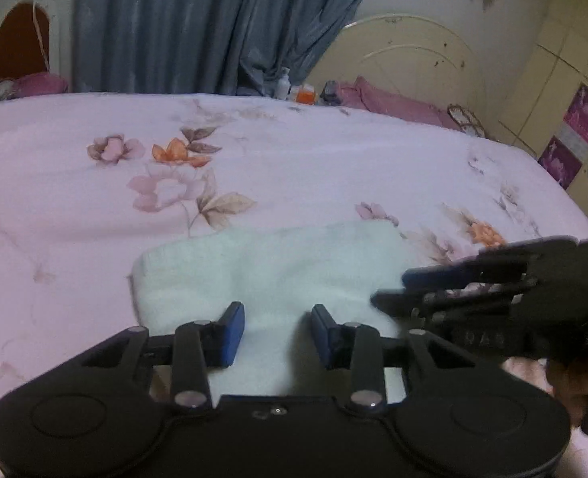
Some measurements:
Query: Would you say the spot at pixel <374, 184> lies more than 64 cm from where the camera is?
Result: No.
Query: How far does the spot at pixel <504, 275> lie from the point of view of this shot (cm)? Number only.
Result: 13.7
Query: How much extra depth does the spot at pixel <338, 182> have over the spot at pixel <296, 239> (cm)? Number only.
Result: 7.9
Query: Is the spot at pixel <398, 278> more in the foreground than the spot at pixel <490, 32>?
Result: Yes.
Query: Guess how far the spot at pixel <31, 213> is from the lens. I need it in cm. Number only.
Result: 14.1
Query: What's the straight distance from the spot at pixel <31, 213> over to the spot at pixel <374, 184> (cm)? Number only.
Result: 30.7
